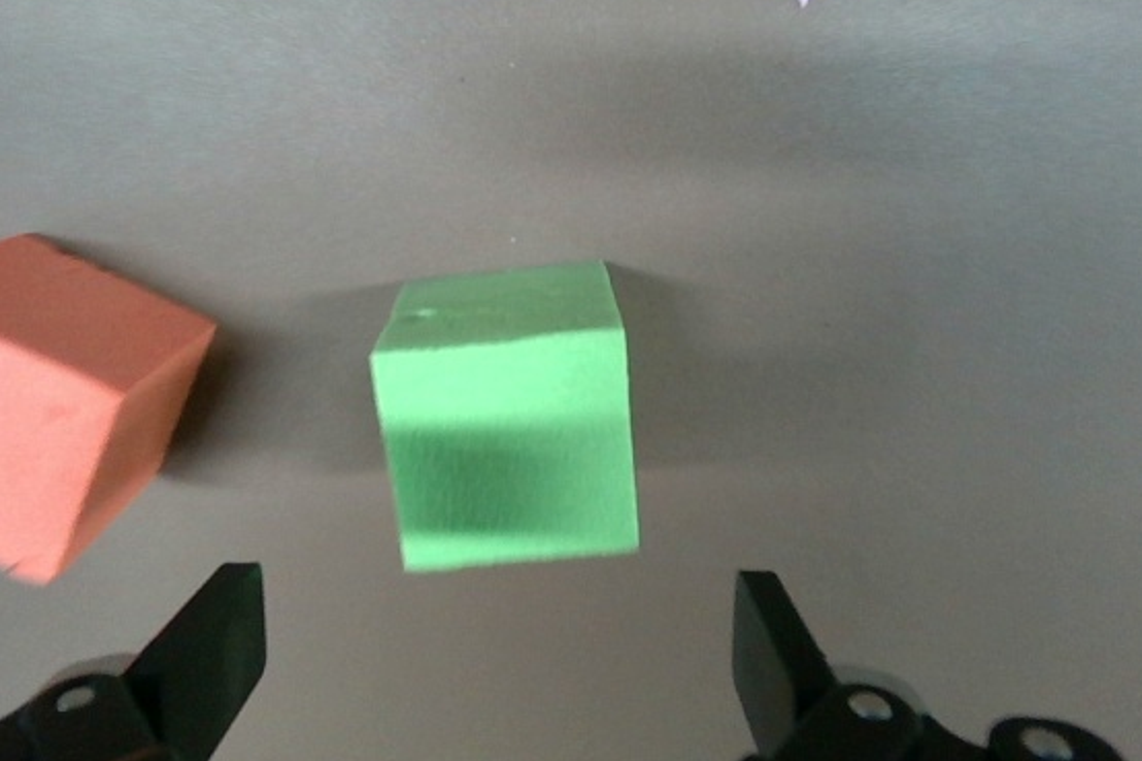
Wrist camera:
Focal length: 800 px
Prompt: Of the green block at pixel x=510, y=417 and the orange-red block at pixel x=27, y=405, how many sit further left in the photo than the orange-red block at pixel x=27, y=405: one or none?
(A) none
(B) one
Response: (A) none

Prompt: Viewing this image upside down (turned, not mirrored), which side of the orange-red block at pixel x=27, y=405 is the green block at pixel x=510, y=417 on, left or right?
(A) left
(B) right
Response: (A) left

